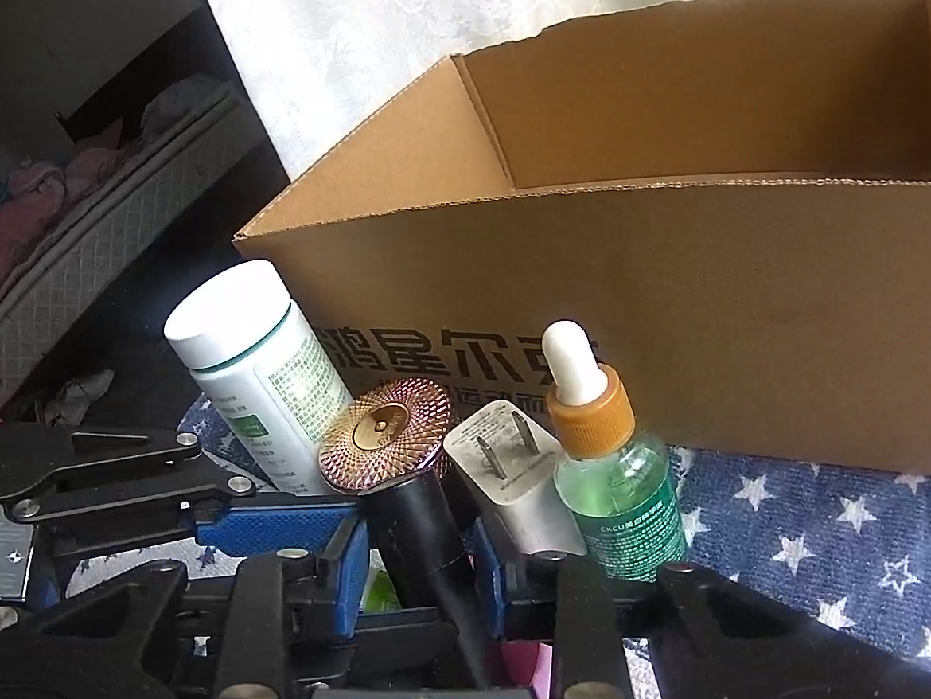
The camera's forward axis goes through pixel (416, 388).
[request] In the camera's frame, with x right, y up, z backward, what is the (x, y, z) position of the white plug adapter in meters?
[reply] (0.025, -0.026, -0.174)
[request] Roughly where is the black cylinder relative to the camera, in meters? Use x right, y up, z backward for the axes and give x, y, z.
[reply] (0.000, -0.032, -0.131)
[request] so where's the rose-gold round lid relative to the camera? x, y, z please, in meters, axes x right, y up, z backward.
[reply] (-0.013, -0.016, -0.218)
